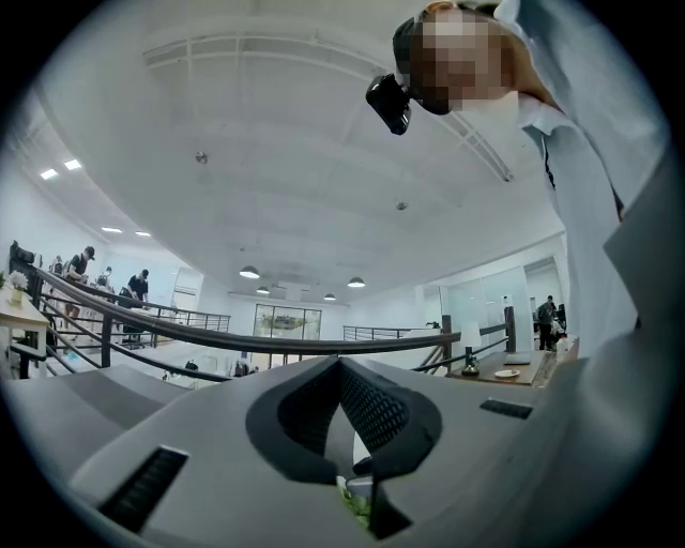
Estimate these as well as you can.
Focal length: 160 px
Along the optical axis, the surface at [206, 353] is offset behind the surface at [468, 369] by 443 cm.
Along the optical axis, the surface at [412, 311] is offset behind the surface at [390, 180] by 178 cm.
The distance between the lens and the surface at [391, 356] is 262 cm.
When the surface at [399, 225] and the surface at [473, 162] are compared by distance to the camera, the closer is the surface at [473, 162].
